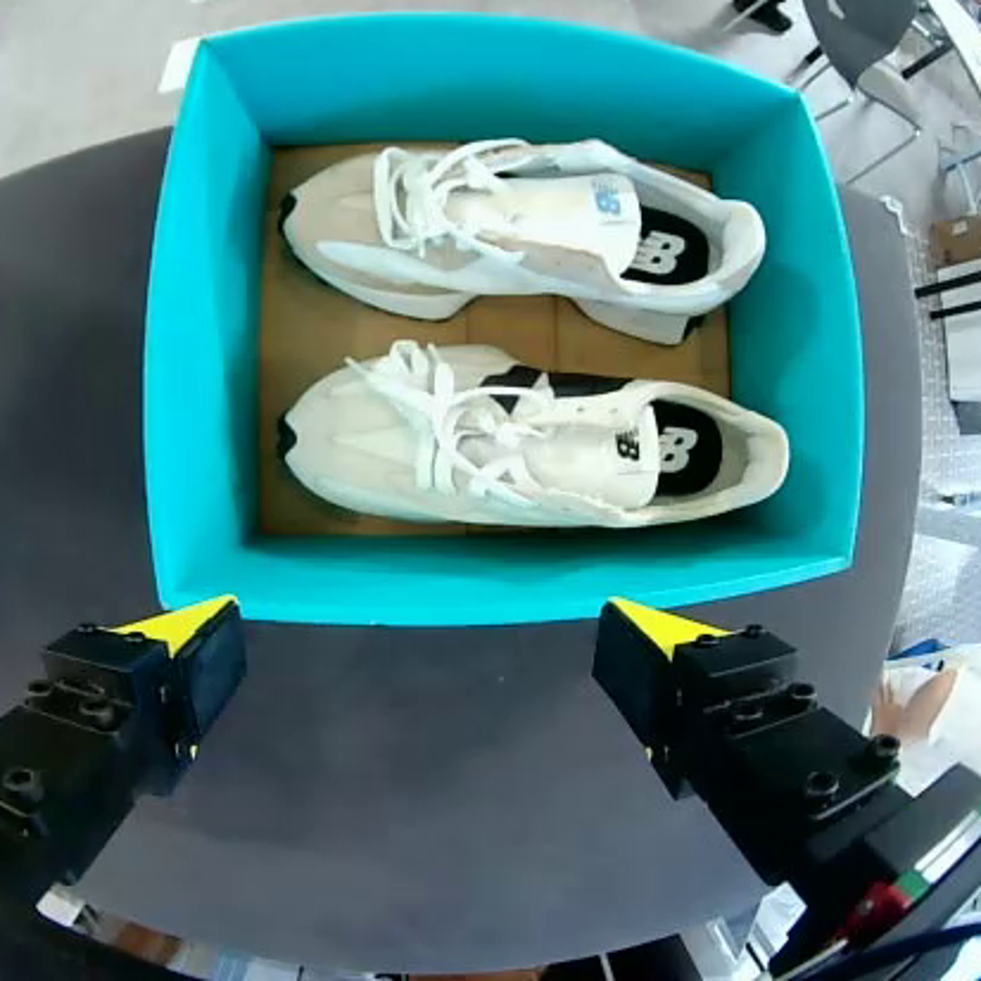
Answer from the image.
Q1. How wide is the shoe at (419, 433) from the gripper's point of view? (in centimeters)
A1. 8.3

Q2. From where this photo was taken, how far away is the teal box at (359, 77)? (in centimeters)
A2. 24.4

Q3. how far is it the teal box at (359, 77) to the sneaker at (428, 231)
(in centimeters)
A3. 11.9

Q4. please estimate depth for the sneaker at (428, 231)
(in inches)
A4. 9.3

